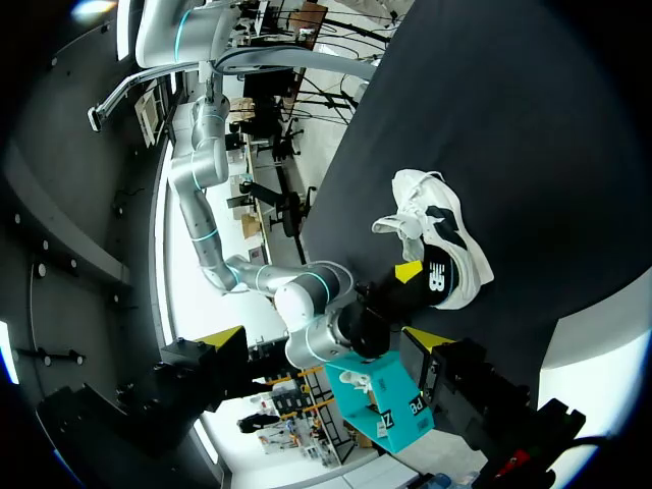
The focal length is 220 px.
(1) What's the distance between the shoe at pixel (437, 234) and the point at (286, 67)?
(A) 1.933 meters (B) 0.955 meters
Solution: (B) 0.955 meters
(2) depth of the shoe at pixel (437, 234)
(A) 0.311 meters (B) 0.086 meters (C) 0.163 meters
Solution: (A) 0.311 meters
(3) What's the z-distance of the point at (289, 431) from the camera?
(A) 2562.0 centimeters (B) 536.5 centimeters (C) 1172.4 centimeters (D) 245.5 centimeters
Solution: (D) 245.5 centimeters
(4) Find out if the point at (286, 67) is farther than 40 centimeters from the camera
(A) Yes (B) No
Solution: (A) Yes
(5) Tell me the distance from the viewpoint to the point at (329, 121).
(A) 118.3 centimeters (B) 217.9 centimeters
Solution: (B) 217.9 centimeters
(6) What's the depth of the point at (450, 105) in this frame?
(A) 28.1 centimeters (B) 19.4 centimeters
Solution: (A) 28.1 centimeters
